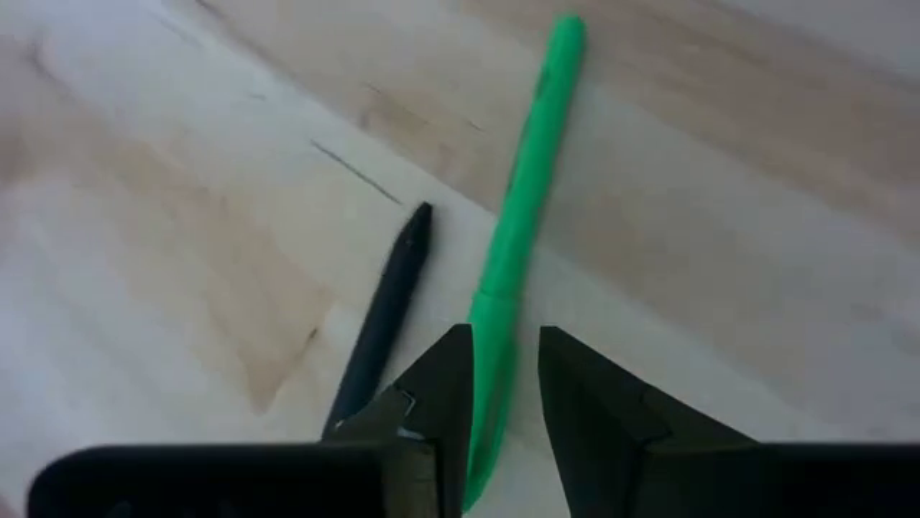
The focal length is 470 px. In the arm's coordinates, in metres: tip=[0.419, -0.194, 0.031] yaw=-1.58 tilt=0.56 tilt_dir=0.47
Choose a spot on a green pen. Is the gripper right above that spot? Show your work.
Green pen: at (496, 300)
Spot straight below the gripper: (512, 345)
Gap right in the picture ≈ -0.003 m
Gap up in the picture ≈ 0.011 m
Picture right, in the arm's axes = (cos(yaw), sin(yaw)) = (cos(-1.58), sin(-1.58)) = (-0.009, -1.000)
Picture up, in the arm's axes = (-sin(yaw), cos(yaw)) = (1.000, -0.009)
Move = gap right × picture right + gap up × picture up = -0.003 × (-0.009, -1.000) + 0.011 × (1.000, -0.009) = (0.011, 0.003) m
New position = tip + move = (0.419, -0.194) + (0.011, 0.003) = (0.430, -0.191) m
Distance to move = √(0.011² + 0.003²) = 0.011 m
Lined up (within 0.02 m)? 0.011 < 0.02, so yes
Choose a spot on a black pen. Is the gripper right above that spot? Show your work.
Black pen: at (384, 317)
Spot straight below the gripper: (512, 345)
Gap right in the picture ≈ -0.033 m
Gap up in the picture ≈ 0.008 m
Picture right, in the arm's axes = (cos(yaw), sin(yaw)) = (cos(-1.58), sin(-1.58)) = (-0.009, -1.000)
Picture up, in the arm's axes = (-sin(yaw), cos(yaw)) = (1.000, -0.009)
Move = gap right × picture right + gap up × picture up = -0.033 × (-0.009, -1.000) + 0.008 × (1.000, -0.009) = (0.008, 0.033) m
New position = tip + move = (0.419, -0.194) + (0.008, 0.033) = (0.427, -0.161) m
Distance to move = √(0.008² + 0.033²) = 0.034 m
Lined up (within 0.02 m)? 0.034 ≥ 0.02, so no
